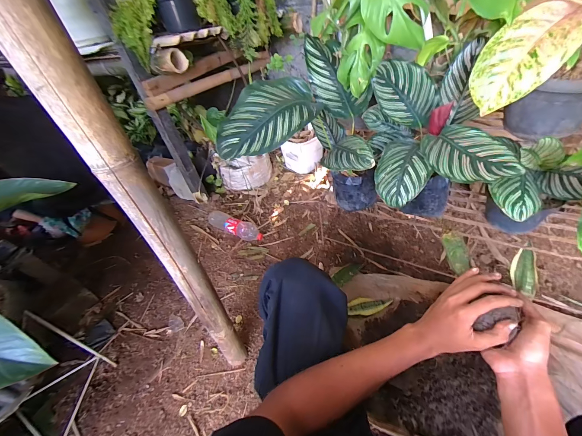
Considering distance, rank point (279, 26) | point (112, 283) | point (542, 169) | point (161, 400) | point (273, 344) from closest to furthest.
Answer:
point (273, 344) → point (542, 169) → point (161, 400) → point (112, 283) → point (279, 26)

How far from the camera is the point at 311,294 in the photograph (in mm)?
434

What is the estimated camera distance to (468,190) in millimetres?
1258

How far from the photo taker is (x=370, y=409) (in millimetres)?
707

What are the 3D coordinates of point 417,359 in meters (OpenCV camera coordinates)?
(0.198, 0.222, 0.401)

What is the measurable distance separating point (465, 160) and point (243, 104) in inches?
20.44

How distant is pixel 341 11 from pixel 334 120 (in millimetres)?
282

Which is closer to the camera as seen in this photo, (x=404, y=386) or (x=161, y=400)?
(x=404, y=386)

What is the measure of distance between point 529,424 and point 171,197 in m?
1.73

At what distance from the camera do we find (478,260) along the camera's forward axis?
100.5 centimetres

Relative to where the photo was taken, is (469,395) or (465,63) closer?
(465,63)

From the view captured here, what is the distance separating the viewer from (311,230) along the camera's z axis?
125.9cm

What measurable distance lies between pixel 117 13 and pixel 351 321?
1318 millimetres

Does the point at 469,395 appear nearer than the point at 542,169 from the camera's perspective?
No

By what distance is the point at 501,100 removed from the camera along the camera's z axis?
0.51 metres

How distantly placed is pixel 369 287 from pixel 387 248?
0.22m

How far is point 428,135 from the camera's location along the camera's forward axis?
639 mm

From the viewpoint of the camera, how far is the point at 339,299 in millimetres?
465

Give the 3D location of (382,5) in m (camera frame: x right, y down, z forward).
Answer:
(0.164, -0.384, 0.462)

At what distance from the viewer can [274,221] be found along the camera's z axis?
1375 millimetres

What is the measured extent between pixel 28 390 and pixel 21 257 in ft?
2.59

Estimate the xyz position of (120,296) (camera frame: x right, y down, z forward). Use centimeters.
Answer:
(-73.7, 34.0, 111.1)

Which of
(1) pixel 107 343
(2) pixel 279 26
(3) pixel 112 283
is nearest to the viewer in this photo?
(1) pixel 107 343
